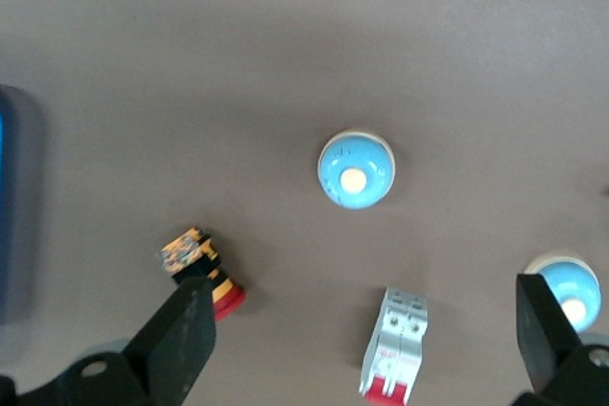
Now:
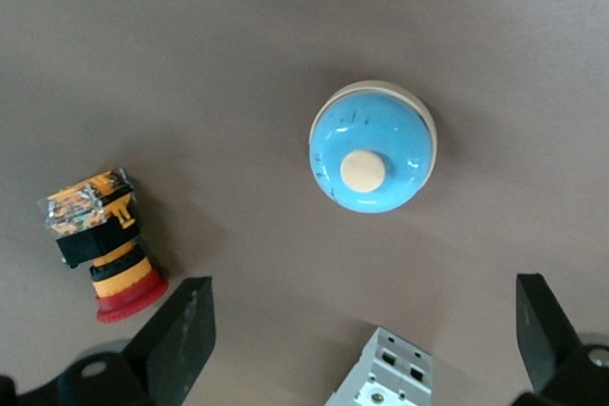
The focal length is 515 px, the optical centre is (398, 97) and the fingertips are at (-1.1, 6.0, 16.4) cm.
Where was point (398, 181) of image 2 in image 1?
[375, 182]
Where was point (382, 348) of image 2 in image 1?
[392, 301]
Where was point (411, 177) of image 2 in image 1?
[383, 180]
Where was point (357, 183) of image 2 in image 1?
[352, 188]
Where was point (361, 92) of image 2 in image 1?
[342, 137]
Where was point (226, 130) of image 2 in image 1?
[264, 182]
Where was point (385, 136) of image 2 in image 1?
[362, 158]
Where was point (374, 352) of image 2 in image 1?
[387, 306]
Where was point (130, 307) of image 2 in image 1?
[220, 313]
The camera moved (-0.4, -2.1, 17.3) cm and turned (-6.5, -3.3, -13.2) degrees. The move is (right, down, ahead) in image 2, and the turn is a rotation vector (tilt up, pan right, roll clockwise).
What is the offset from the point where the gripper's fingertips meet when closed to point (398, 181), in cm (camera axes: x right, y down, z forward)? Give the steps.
In image 1: (375, 182)
Lens distortion: small
With the camera's turn undone = (375, 182) rotated by (6.5, 3.3, 13.2) degrees = (393, 119)
Shift in y = 119 − 181 = -62 px
Pixels from centre = 119 − 97 = 22 px
Depth = (focal length × move down − pixels from centre × move ahead) / shift = (515 × (-2.1) − 22 × 17.3) / (-62) = (-1081.5 − 380.6) / (-62) = -1462.1 / (-62) = 23.6 cm
Right of the camera = (x − centre x) × depth / focal length = (398 − 398) × 23.6 / 515 = 0.0 cm
Down from the camera = (y − centre y) × depth / focal length = (181 − 97) × 23.6 / 515 = 3.8 cm
Offset = (right, down, depth) − fingertips = (0.0, 3.8, 23.6) − (-1.1, 6.0, 16.4) = (1.1, -2.2, 7.2) cm
Between the fingers? no
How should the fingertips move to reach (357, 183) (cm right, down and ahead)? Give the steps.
In image 1: (352, 188)
Lens distortion: small
With the camera's turn undone = (352, 188) rotated by (6.5, 3.3, 13.2) degrees = (369, 120)
Shift in y = 120 − 183 = -63 px
Pixels from centre = 120 − 97 = 23 px
Depth = (focal length × move down − pixels from centre × move ahead) / shift = (515 × (-2.1) − 23 × 17.3) / (-63) = (-1081.5 − 397.9) / (-63) = -1479.4 / (-63) = 23.5 cm
Right of the camera = (x − centre x) × depth / focal length = (357 − 398) × 23.5 / 515 = -1.9 cm
Down from the camera = (y − centre y) × depth / focal length = (183 − 97) × 23.5 / 515 = 3.9 cm
Offset = (right, down, depth) − fingertips = (-1.9, 3.9, 23.5) − (-1.1, 6.0, 16.4) = (-0.8, -2.1, 7.1) cm
Between the fingers? no
